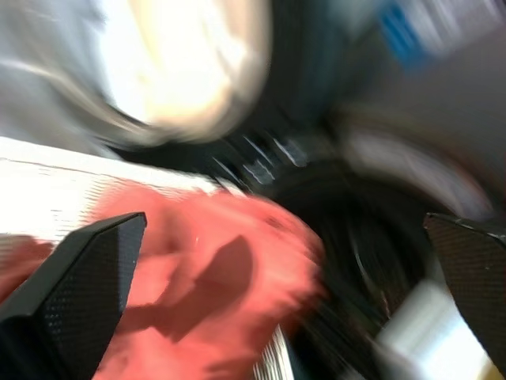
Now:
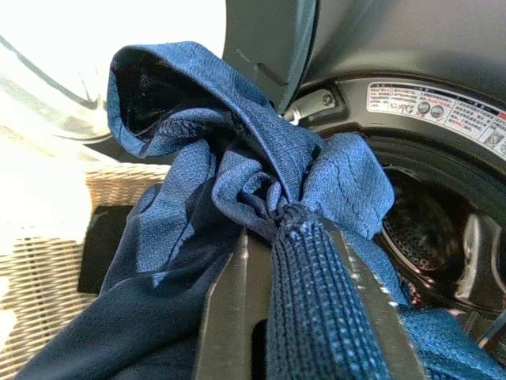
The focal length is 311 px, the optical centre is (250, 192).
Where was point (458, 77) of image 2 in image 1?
[423, 141]
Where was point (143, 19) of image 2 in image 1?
[195, 59]
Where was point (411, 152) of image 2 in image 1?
[385, 191]
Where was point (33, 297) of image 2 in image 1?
hidden
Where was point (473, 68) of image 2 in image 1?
[434, 136]
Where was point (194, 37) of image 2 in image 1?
[231, 79]
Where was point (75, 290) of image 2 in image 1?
hidden
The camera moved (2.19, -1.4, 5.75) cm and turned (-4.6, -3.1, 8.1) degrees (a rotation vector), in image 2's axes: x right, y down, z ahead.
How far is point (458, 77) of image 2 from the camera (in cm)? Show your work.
In image 1: (423, 141)
Lens distortion: small
With the camera's turn undone = (423, 141) rotated by (4.6, 3.1, -8.1) degrees = (438, 86)
Shift in x = 438 - 458 = -20 px
Pixels from centre = 438 - 250 = 188 px
Depth = (focal length · move right - pixels from centre · move ahead) / shift = (311 · 2.19 - 188 · 5.75) / (-20) = (681.09 - 1081) / (-20) = -399.91 / (-20) = 20.0 cm
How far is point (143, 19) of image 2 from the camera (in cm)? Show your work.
In image 1: (195, 59)
Lens distortion: small
With the camera's turn undone = (195, 59) rotated by (4.6, 3.1, -8.1) degrees = (190, 38)
Shift in x = 190 - 143 = 47 px
Pixels from centre = 190 - 250 = -60 px
Depth = (focal length · move right - pixels from centre · move ahead) / shift = (311 · 2.19 - (-60) · 5.75) / 47 = (681.09 - (-345)) / 47 = 1026.09 / 47 = 21.8 cm
